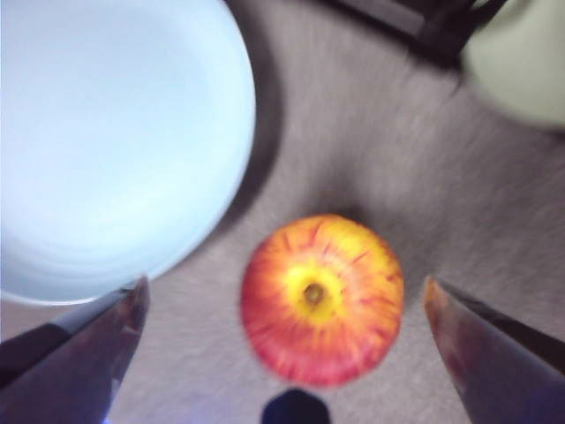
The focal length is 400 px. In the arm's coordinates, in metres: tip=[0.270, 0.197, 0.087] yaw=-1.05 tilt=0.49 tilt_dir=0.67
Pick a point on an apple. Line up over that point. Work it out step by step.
Apple: pixel (321, 296)
Going straight down, the gripper lands at: (292, 283)
Gap right in the picture: about 0.011 m
Gap up in the picture: about -0.004 m
Picture right, in the arm's axes = (cos(yaw), sin(yaw)) = (cos(-1.05), sin(-1.05)) = (0.498, -0.867)
Picture up, in the arm's axes = (-sin(yaw), cos(yaw)) = (0.867, 0.498)
Move = gap right * picture right + gap up * picture up = 0.011 * (0.498, -0.867) + (-0.004) * (0.867, 0.498) = (0.002, -0.012) m
Target = tip + move = (0.270, 0.197) + (0.002, -0.012) = (0.272, 0.185) m
Length of the move = sqrt(0.002^2 + (-0.012)^2) = 0.012 m
Lined up before the move (within 0.02 m)? 0.012 < 0.02, so yes
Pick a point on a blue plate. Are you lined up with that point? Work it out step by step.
Blue plate: pixel (105, 132)
Going straight down, the gripper lands at: (292, 283)
Gap right in the picture: about -0.112 m
Gap up in the picture: about 0.079 m
Picture right, in the arm's axes = (cos(yaw), sin(yaw)) = (cos(-1.05), sin(-1.05)) = (0.498, -0.867)
Picture up, in the arm's axes = (-sin(yaw), cos(yaw)) = (0.867, 0.498)
Move = gap right * picture right + gap up * picture up = -0.112 * (0.498, -0.867) + 0.079 * (0.867, 0.498) = (0.013, 0.136) m
Target = tip + move = (0.270, 0.197) + (0.013, 0.136) = (0.283, 0.333) m
Length of the move = sqrt(0.013^2 + 0.136^2) = 0.137 m
Lined up (within 0.02 m)? 0.137 >= 0.02, so no
